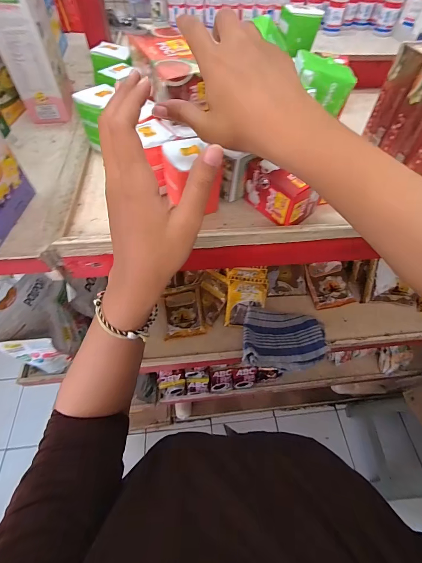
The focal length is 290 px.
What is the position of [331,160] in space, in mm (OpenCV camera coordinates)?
(92, -92, 208)

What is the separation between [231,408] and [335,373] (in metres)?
0.583

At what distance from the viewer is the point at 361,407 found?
4.684ft

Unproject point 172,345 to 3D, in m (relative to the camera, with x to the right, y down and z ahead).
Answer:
(-0.087, 0.145, 0.689)

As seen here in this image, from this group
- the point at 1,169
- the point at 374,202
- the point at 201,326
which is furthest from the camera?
the point at 201,326

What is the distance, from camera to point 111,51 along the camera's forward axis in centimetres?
41.3

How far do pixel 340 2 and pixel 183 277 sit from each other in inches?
31.71

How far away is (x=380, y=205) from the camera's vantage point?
220 mm

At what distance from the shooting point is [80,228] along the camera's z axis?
0.322 m

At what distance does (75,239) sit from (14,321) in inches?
13.91

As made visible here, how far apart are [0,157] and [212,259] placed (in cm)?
24.5

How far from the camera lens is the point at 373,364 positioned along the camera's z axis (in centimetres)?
109.1

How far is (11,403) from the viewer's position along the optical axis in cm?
172.5

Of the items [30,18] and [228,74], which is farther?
[30,18]

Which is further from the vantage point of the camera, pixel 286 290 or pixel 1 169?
pixel 286 290

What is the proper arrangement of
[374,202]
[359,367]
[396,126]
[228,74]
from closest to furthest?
[228,74]
[374,202]
[396,126]
[359,367]

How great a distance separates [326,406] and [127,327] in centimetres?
148.7

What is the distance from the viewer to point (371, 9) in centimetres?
70.6

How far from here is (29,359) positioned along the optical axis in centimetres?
57.5

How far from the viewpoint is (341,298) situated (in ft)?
2.386

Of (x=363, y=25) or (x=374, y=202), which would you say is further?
(x=363, y=25)

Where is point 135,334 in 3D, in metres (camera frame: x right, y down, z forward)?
(-0.066, 0.045, 0.262)

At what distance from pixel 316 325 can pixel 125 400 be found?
470 mm
